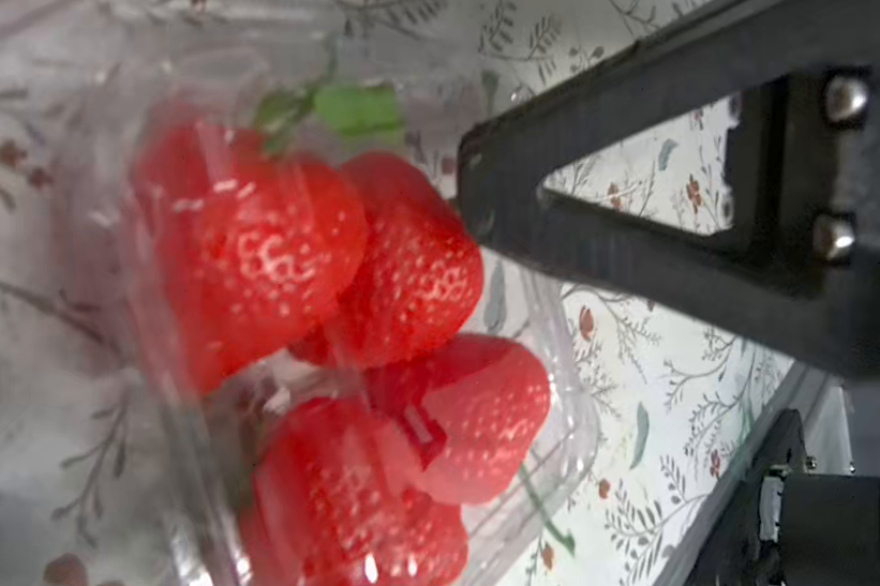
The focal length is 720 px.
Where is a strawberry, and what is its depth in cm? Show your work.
Pixel: (467, 402)
Edges: (443, 348), (501, 494)
Apparent size = √((501 − 443)² + (494 − 348)²) = 157 px
Actual size ≈ 3.1 cm
Depth = focal length × actual size ÷ apparent size = 720 × 3.1 ÷ 157 = 14.2 cm
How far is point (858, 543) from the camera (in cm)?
35.3
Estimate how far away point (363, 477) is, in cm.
11.8
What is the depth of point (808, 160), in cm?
12.0
